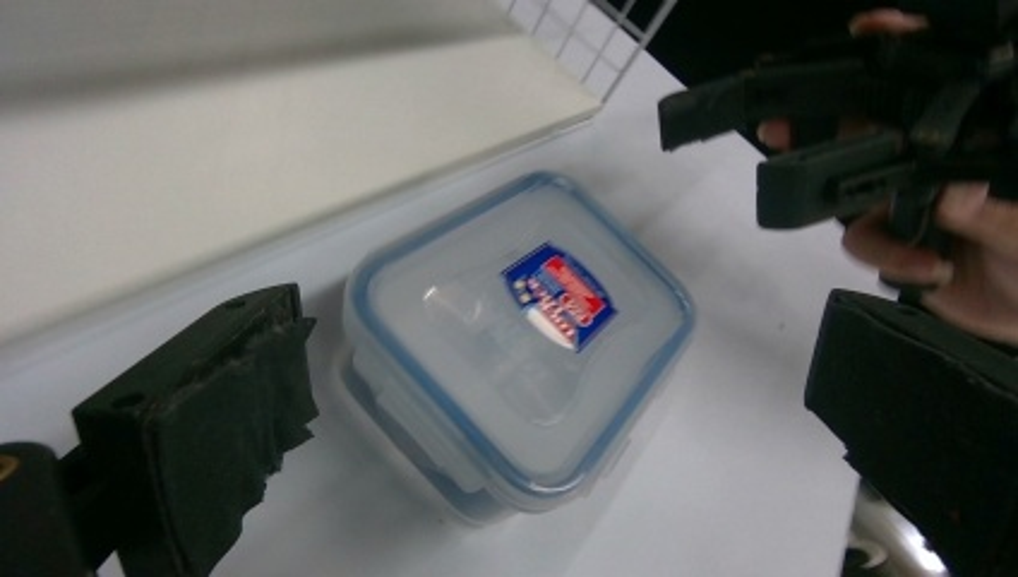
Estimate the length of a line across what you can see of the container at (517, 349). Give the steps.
Physical size ≈ 9.1 cm
Opposite edges: (411, 237), (618, 444)
Size in the image = √((618 - 411)² + (444 - 237)²) = 293 px
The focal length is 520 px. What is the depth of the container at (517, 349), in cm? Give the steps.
Depth = focal length × physical size / size in the image = 520 × 9.1 / 293 = 16.2 cm
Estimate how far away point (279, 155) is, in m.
0.211
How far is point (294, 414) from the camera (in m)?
0.085
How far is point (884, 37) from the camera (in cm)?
21.4
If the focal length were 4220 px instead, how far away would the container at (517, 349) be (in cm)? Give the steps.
Depth = focal length × physical size / size in the image = 4220 × 9.1 / 293 = 131.1 cm
